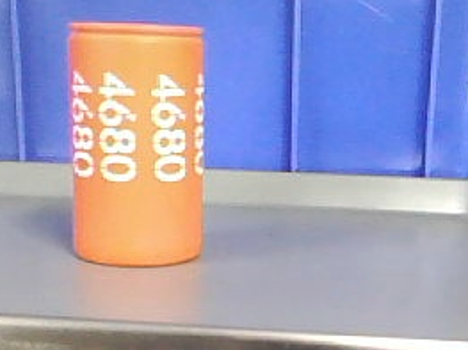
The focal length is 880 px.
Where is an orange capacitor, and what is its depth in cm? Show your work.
Position in the image: (136, 71)
Edge pixels: (137, 23), (137, 265)
Span in the image = 265 - 23 = 242 px
Actual span ~ 8.0 cm
Depth = focal length * actual span / span in the image = 880 * 8.0 / 242 = 29.1 cm
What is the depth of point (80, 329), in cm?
16.0
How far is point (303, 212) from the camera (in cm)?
41.3
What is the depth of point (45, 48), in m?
0.433
